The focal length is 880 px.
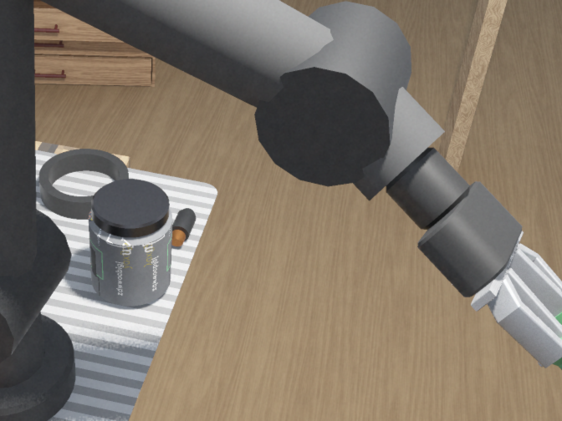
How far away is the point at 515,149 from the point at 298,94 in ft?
7.446

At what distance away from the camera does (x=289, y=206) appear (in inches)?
93.81

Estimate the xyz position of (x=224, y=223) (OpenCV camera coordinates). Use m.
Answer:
(-0.148, 0.034, 2.302)

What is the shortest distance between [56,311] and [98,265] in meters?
0.063

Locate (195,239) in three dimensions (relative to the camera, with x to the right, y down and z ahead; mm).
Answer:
(-91, 31, 935)

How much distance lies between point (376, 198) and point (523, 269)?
6.061 ft

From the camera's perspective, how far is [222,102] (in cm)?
274.6

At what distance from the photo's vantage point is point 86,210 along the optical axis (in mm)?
934

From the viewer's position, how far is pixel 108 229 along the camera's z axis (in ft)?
2.591

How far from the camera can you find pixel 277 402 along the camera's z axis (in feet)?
6.141

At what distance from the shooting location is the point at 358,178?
582 mm

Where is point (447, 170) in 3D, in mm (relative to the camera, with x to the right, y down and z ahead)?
(111, -26, 582)

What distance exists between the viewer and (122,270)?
2.667ft

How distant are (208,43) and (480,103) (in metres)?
2.486

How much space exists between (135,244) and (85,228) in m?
0.156

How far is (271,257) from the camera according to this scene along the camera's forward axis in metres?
2.219

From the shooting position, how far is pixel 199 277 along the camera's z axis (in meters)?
2.137

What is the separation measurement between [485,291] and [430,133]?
11.1 cm
